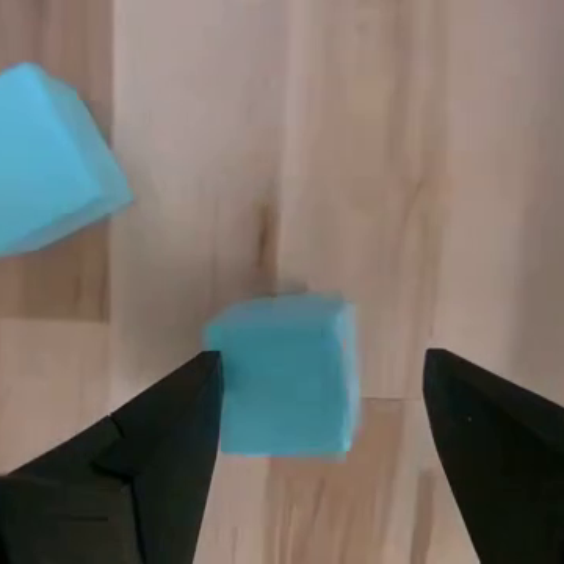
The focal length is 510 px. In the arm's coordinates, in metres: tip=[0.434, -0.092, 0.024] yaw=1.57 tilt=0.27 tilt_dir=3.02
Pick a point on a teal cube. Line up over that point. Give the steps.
Teal cube: at (281, 376)
Where the gripper would land: (329, 369)
Gap right in the picture ≈ -0.010 m
Gap up in the picture ≈ -0.002 m
Picture right, in the arm's axes = (cos(yaw), sin(yaw)) = (cos(1.57), sin(1.57)) = (0.001, 1.000)
Picture up, in the arm's axes = (-sin(yaw), cos(yaw)) = (-1.000, 0.001)
Move = gap right × picture right + gap up × picture up = -0.010 × (0.001, 1.000) + (-0.002) × (-1.000, 0.001) = (0.002, -0.010) m
Target = tip + move = (0.434, -0.092) + (0.002, -0.010) = (0.436, -0.102) m
Distance to move = √(0.002² + (-0.010)²) = 0.010 m
Lined up before moving (within 0.02 m)? 0.010 < 0.02, so yes
